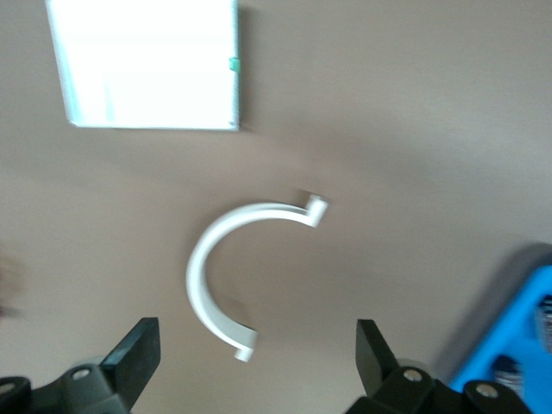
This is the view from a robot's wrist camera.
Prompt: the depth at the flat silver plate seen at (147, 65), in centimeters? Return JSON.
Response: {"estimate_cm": 24.4}

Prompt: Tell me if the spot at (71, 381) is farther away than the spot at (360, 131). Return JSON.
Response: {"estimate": false}

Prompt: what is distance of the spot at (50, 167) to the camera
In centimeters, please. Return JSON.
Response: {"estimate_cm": 31.1}

